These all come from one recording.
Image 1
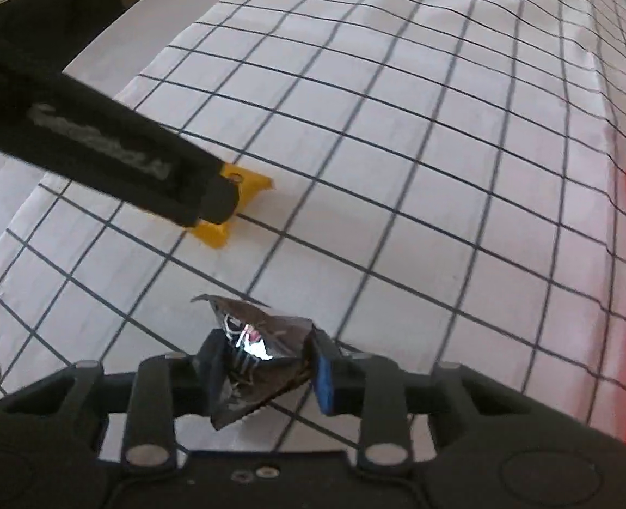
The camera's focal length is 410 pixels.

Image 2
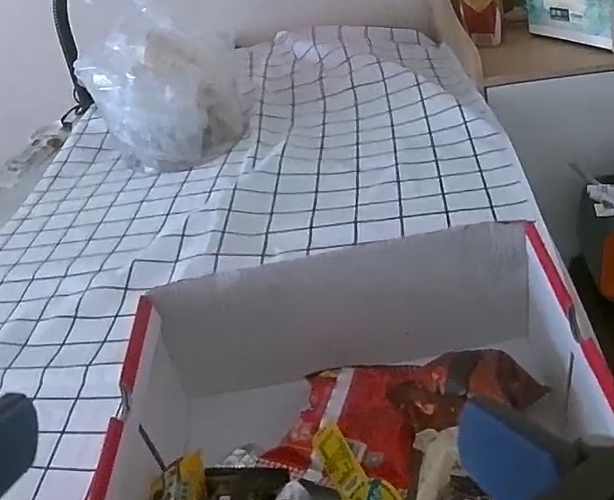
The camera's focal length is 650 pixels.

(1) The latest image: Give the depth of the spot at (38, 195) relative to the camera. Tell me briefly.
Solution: Maybe 91.9 cm.
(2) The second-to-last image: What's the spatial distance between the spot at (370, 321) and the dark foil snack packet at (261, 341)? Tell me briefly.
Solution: About 7.3 cm, straight-line.
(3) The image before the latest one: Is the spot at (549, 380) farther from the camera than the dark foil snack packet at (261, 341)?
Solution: yes
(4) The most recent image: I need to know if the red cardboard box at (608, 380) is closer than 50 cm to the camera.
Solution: yes
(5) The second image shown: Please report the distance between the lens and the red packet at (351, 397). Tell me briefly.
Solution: 43.6 cm.
